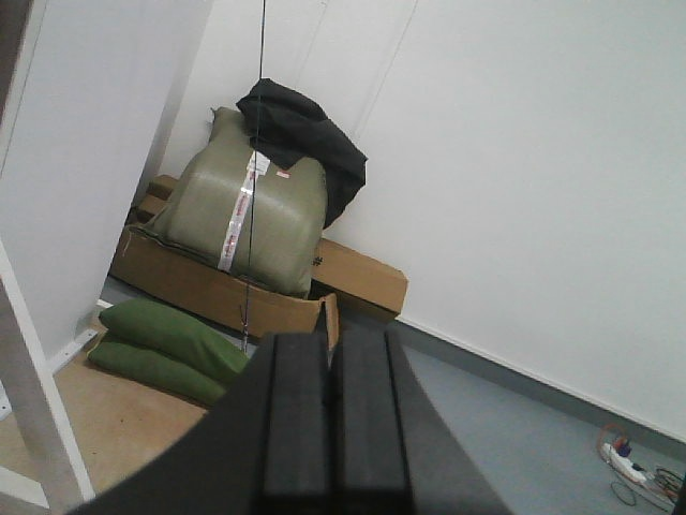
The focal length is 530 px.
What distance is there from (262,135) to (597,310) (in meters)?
1.73

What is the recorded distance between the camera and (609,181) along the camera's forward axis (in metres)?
2.34

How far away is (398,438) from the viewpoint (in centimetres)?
8.0

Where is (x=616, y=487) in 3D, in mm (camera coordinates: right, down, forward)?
(1149, 1016, 2139)

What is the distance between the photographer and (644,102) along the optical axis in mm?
2260

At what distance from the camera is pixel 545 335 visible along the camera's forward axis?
2.53 m

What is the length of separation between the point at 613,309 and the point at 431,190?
101.9 centimetres

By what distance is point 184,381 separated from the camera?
1.51 meters

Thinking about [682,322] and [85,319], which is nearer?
[85,319]

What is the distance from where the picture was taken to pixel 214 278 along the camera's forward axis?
1.94 m

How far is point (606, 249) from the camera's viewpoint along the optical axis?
2.41 m

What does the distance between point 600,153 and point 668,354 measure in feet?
3.38

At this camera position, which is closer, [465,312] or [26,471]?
[26,471]

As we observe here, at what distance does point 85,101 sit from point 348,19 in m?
1.50

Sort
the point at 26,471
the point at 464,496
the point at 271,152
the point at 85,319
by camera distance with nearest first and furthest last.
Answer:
1. the point at 464,496
2. the point at 26,471
3. the point at 85,319
4. the point at 271,152

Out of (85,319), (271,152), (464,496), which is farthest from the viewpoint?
(271,152)

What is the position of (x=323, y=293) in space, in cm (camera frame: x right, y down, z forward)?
(-3.2, 24.7, 222.6)

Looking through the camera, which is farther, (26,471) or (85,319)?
(85,319)

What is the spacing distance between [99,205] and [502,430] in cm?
178.4

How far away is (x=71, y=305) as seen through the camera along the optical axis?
1421 millimetres

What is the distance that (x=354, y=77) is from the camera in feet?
7.63

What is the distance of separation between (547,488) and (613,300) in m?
0.97

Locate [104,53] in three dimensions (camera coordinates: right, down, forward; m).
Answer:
(-0.443, -0.356, 1.044)
